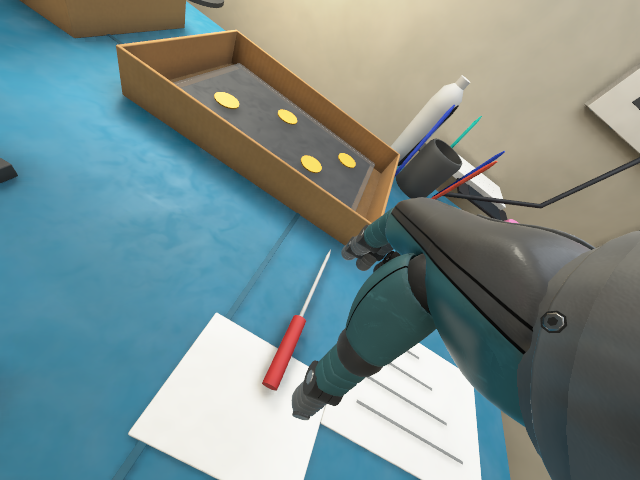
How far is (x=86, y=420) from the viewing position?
217mm

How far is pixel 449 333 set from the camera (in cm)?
6.6

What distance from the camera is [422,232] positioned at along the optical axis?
0.304 feet

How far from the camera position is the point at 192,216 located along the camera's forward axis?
36.6 cm

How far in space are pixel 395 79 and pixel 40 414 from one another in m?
1.240

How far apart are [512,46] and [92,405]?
131.1 cm

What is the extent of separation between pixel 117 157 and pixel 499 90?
3.886ft

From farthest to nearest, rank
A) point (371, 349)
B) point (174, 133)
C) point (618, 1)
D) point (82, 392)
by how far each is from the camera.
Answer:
point (618, 1) > point (174, 133) > point (82, 392) > point (371, 349)

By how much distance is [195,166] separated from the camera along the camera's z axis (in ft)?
1.368

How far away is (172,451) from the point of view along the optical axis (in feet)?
0.750

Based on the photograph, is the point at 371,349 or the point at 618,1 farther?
the point at 618,1

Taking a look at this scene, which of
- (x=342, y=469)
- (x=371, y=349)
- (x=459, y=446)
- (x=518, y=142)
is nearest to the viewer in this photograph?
(x=371, y=349)

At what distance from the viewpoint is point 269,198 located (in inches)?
18.00

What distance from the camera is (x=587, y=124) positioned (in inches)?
34.80

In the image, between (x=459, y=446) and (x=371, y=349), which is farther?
(x=459, y=446)

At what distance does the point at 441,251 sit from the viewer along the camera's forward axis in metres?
0.075

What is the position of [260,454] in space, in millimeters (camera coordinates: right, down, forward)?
(-62, 225, 257)

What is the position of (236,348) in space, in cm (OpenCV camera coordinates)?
(-10.2, 13.2, 29.8)

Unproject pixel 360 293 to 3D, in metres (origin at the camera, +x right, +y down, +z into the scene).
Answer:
(0.016, 0.022, 0.099)

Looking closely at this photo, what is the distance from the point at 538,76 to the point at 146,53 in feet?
3.806

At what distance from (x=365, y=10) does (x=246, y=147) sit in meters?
0.874

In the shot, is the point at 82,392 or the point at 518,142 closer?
the point at 82,392

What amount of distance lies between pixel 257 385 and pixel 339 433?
0.119 metres
